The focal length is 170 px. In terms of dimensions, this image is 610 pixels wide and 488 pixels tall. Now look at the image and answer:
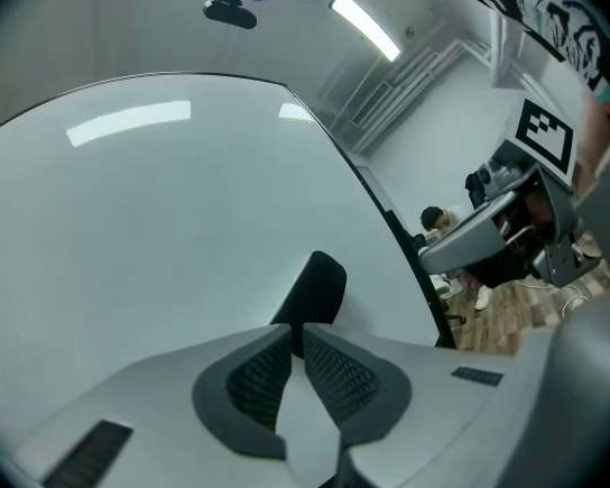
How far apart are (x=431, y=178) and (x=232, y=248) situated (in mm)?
3383

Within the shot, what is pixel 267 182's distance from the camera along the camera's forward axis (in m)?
0.23

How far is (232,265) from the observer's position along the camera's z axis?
167 mm

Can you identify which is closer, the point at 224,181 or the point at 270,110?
the point at 224,181

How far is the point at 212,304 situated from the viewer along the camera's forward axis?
0.14m

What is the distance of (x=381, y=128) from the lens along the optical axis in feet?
8.61

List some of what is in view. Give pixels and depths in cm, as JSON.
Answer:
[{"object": "eraser", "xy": [316, 288], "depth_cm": 16.6}]

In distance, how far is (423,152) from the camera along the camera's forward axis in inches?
94.74

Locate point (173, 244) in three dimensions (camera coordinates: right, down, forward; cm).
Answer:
(-13.3, 0.1, 14.4)

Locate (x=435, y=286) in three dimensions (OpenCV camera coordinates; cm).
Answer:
(92.0, 30.4, 101.9)

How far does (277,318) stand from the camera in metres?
0.15

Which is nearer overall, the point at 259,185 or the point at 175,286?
the point at 175,286

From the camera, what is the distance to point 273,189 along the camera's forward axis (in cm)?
23.4

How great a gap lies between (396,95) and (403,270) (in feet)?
11.29

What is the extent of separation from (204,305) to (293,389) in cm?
12.1

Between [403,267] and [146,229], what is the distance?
0.41 m

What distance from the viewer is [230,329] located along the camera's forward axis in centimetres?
14.2

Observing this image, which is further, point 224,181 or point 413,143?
point 413,143
